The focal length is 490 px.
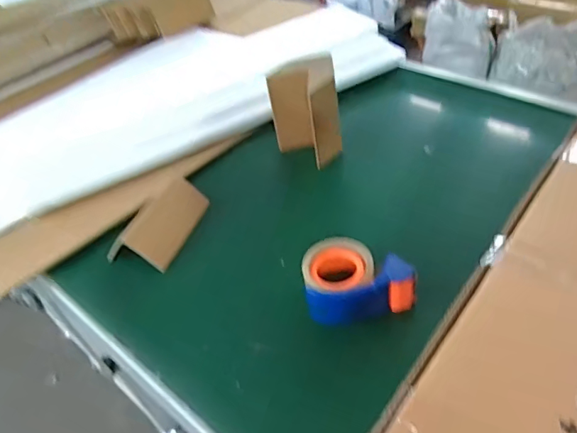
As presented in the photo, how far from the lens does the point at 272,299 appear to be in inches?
25.65

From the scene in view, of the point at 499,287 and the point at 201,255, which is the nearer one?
the point at 499,287

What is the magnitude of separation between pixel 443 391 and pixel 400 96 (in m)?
0.738

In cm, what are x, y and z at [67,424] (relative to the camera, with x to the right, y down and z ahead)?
(-65.7, 62.1, 152.0)

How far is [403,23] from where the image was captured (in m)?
2.251

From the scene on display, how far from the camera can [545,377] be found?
0.369 meters

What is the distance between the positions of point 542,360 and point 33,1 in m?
1.350

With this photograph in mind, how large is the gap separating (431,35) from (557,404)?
1.755m

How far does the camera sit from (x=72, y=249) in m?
0.781

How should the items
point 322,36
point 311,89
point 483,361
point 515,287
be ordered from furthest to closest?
point 322,36, point 311,89, point 515,287, point 483,361

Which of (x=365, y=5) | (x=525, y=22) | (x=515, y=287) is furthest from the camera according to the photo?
(x=365, y=5)

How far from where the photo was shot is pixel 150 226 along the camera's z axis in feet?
2.444

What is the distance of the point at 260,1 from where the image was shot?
1.335 m

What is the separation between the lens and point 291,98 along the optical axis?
80.5cm

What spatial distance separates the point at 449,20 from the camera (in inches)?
68.96

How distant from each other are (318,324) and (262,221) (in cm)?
26.7

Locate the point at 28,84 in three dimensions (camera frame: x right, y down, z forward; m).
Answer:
(-0.609, -0.310, 1.203)

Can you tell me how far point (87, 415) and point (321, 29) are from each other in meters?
1.296

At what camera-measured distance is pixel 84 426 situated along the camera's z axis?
1.525m

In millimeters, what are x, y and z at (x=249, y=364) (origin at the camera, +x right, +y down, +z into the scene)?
(-48, 183, 611)

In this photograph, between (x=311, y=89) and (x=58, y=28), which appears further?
(x=58, y=28)

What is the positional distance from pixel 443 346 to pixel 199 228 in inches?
19.91

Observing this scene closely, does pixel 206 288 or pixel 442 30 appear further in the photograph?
pixel 442 30
